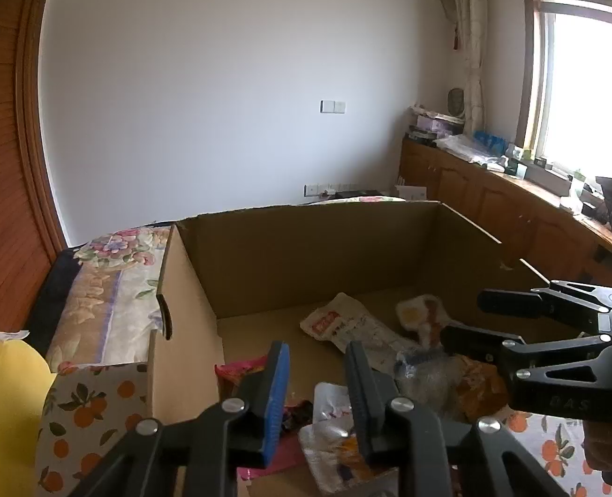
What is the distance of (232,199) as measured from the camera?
73.35 inches

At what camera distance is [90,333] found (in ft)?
1.679

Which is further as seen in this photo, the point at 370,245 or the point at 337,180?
the point at 337,180

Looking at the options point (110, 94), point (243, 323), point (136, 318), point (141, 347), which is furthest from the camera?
point (110, 94)

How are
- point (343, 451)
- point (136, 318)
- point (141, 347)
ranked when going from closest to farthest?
point (343, 451) → point (141, 347) → point (136, 318)

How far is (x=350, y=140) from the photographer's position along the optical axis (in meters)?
1.904

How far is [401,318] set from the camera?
29.8 centimetres

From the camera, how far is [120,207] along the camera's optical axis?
1.605 meters

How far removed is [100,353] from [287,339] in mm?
482

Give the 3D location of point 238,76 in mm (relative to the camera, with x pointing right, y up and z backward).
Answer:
(-406, 1041, -1476)

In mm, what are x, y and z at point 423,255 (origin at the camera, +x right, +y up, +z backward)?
(152, -7, -353)

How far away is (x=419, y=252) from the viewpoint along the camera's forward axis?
349 mm

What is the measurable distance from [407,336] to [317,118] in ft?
5.746

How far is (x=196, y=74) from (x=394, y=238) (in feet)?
5.420

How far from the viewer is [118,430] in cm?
17.6

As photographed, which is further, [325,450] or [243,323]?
[243,323]

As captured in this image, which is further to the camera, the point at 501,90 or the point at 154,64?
the point at 501,90

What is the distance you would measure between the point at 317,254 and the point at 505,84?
200.3 centimetres

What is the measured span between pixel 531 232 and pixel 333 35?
1.634m

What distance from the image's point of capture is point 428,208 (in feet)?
1.051

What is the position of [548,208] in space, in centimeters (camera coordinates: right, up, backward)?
(112.2, 22.1, -98.2)

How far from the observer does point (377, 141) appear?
1.965 metres

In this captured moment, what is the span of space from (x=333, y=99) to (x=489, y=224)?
1.238m
